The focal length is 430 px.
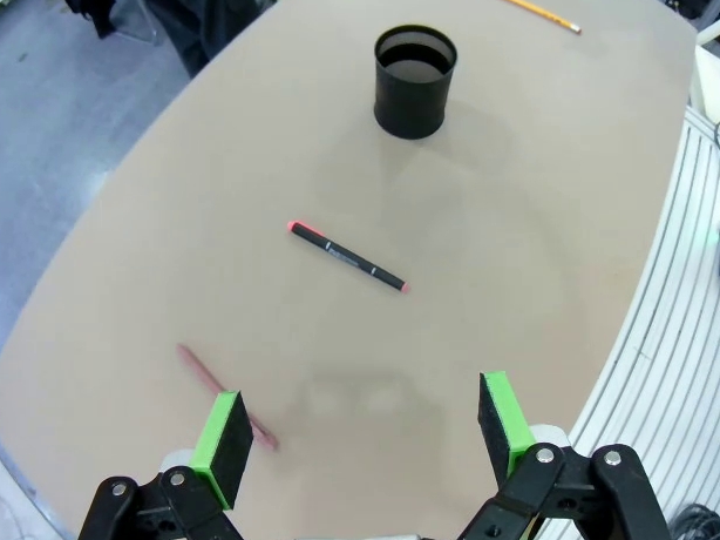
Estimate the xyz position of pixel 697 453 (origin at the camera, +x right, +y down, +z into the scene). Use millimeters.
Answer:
(527, 284, 467)

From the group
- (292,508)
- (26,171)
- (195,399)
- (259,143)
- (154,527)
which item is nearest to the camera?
(154,527)

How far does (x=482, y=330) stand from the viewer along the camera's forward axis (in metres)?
0.405

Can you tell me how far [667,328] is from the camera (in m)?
0.525

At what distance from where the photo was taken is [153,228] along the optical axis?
44.7 centimetres

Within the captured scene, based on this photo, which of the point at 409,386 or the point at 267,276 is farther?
the point at 267,276

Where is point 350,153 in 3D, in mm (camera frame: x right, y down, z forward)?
(-11, -130, 462)

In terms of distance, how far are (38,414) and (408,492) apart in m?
0.440

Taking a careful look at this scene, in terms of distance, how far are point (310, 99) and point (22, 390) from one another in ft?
1.690

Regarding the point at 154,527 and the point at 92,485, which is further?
the point at 92,485

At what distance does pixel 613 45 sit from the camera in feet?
1.659

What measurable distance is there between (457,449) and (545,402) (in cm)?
10.0

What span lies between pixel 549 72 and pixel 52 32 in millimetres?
2933

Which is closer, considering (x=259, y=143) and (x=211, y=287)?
(x=211, y=287)

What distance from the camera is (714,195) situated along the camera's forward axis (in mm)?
579

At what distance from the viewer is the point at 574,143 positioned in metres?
0.458

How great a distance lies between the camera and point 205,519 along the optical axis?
0.287 feet

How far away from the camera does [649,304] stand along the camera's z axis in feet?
1.759

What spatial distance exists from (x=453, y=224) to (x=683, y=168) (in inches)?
20.70

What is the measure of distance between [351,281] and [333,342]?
6.3 centimetres

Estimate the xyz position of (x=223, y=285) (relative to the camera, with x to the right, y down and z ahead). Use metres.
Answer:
(-0.142, 0.016, 0.426)

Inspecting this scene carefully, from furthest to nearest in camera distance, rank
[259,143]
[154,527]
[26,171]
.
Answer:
[26,171], [259,143], [154,527]

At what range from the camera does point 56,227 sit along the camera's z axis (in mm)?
1508
